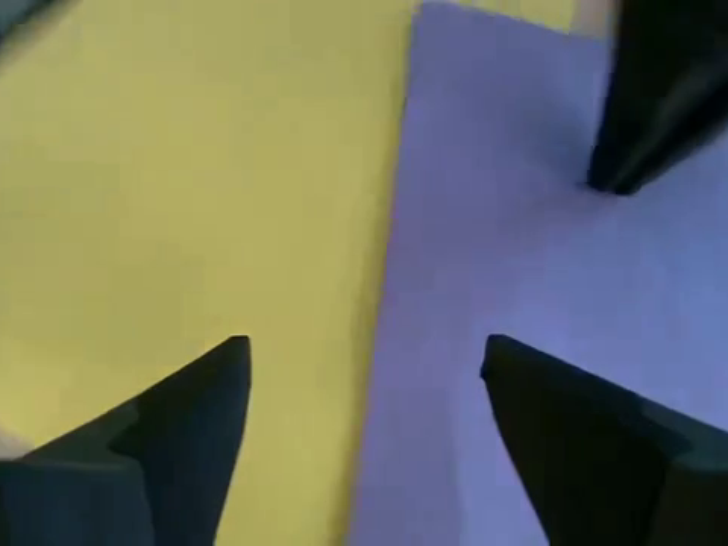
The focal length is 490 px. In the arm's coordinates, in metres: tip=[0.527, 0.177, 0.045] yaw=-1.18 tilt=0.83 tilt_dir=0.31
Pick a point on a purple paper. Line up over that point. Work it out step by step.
Purple paper: pixel (651, 282)
Where the gripper would land: (345, 408)
Gap right in the picture ≈ 0.119 m
Gap up in the picture ≈ 0.049 m
Picture right, in the arm's axes = (cos(yaw), sin(yaw)) = (cos(-1.18), sin(-1.18)) = (0.381, -0.925)
Picture up, in the arm's axes = (-sin(yaw), cos(yaw)) = (0.925, 0.381)
Move = gap right × picture right + gap up × picture up = 0.119 × (0.381, -0.925) + 0.049 × (0.925, 0.381) = (0.091, -0.091) m
Target = tip + move = (0.527, 0.177) + (0.091, -0.091) = (0.618, 0.086) m
Distance to move = √(0.091² + (-0.091)²) = 0.129 m
Already lined up (within 0.02 m)? 0.129 ≥ 0.02, so no
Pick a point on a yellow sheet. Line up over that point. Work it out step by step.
Yellow sheet: pixel (132, 211)
Where the gripper would land: (345, 408)
Gap right in the picture ≈ -0.078 m
Gap up in the picture ≈ 0.069 m
Picture right, in the arm's axes = (cos(yaw), sin(yaw)) = (cos(-1.18), sin(-1.18)) = (0.381, -0.925)
Picture up, in the arm's axes = (-sin(yaw), cos(yaw)) = (0.925, 0.381)
Move = gap right × picture right + gap up × picture up = -0.078 × (0.381, -0.925) + 0.069 × (0.925, 0.381) = (0.034, 0.098) m
Target = tip + move = (0.527, 0.177) + (0.034, 0.098) = (0.561, 0.275) m
Distance to move = √(0.034² + 0.098²) = 0.104 m
Already lined up (within 0.02 m)? 0.104 ≥ 0.02, so no
